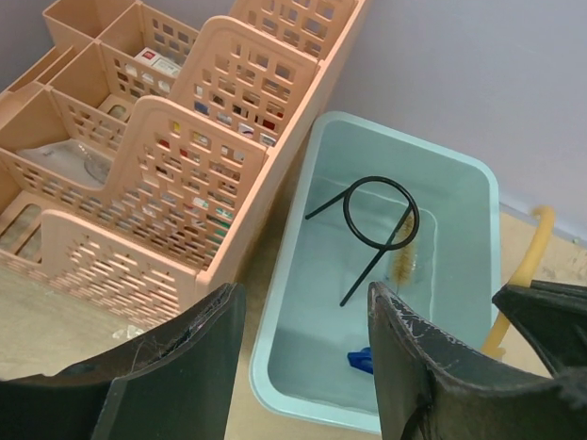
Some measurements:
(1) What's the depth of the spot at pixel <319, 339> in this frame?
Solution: 46.0 centimetres
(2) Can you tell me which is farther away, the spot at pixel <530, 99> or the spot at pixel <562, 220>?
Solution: the spot at pixel <562, 220>
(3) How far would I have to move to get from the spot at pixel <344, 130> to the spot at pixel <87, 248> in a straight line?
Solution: 27.9 centimetres
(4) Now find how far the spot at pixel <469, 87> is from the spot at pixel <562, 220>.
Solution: 30.5 centimetres
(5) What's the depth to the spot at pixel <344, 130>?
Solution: 42.6 centimetres
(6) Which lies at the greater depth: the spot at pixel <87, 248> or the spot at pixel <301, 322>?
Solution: the spot at pixel <301, 322>
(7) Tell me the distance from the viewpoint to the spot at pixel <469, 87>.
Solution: 45.8 centimetres
